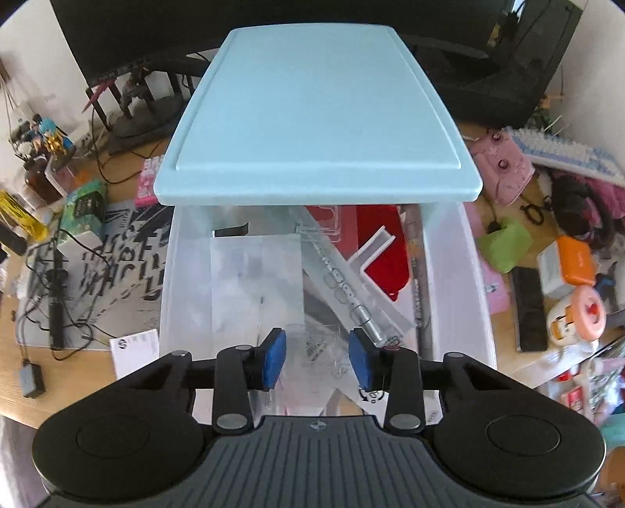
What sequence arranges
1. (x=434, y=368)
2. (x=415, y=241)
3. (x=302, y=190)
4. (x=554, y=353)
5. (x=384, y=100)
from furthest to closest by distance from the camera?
1. (x=554, y=353)
2. (x=415, y=241)
3. (x=384, y=100)
4. (x=302, y=190)
5. (x=434, y=368)

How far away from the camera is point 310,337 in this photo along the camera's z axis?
6.57 inches

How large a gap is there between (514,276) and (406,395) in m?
0.464

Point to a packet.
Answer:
(354,297)

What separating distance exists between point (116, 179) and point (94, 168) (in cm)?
10.2

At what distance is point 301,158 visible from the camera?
0.400 feet

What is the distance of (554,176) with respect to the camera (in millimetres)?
469

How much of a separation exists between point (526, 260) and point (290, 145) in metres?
0.502

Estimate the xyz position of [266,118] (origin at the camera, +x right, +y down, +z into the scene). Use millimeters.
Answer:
(-28, -78, 135)

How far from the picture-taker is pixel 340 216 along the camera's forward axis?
19.3cm

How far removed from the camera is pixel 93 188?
1.340 ft

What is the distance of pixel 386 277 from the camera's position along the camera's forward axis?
0.186m

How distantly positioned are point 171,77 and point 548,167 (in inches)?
36.12

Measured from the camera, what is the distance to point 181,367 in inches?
3.23

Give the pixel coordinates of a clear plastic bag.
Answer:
[256,281]

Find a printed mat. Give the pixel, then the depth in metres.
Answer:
[117, 266], 0.401 metres

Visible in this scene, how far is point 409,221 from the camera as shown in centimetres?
18.9

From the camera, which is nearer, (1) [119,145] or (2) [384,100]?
(2) [384,100]

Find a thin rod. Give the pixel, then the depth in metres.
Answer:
(420, 285), 0.180 metres

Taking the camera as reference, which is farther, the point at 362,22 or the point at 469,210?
the point at 469,210

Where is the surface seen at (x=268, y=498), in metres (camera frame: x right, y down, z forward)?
(-0.009, 0.038, 0.037)
